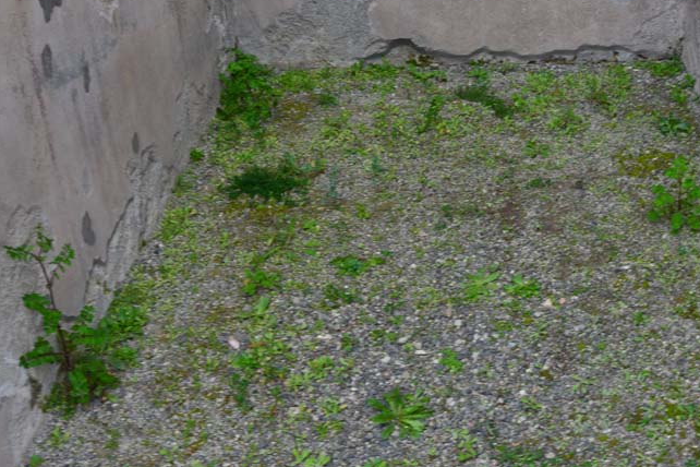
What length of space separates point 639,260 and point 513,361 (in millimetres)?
683

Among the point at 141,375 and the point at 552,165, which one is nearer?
the point at 141,375

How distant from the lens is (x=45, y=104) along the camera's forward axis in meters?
2.77

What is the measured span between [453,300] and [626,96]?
5.28ft

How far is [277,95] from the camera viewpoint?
14.8ft

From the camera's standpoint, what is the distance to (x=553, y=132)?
403 cm

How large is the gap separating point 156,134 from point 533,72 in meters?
1.90

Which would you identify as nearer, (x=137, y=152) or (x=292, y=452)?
(x=292, y=452)

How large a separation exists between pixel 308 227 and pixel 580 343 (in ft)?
3.84

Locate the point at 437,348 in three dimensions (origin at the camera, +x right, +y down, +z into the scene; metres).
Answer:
(0.28, 0.37, 3.02)

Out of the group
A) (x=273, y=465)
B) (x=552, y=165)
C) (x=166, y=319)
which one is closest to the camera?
(x=273, y=465)

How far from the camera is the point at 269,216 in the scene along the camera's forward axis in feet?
12.2

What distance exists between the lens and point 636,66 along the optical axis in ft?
14.7

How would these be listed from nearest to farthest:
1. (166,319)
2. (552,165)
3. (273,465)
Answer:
(273,465) → (166,319) → (552,165)

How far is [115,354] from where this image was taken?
3059mm

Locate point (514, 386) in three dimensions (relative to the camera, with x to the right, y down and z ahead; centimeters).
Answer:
(50, 46, 285)

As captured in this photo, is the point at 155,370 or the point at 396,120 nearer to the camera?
the point at 155,370

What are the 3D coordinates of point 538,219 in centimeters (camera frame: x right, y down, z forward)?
(71, -5, 354)

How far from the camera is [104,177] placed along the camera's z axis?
10.6 ft

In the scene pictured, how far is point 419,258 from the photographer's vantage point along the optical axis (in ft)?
11.2

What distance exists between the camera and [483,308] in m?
3.16

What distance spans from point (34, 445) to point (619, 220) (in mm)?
2142

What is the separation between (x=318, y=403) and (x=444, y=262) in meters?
0.79
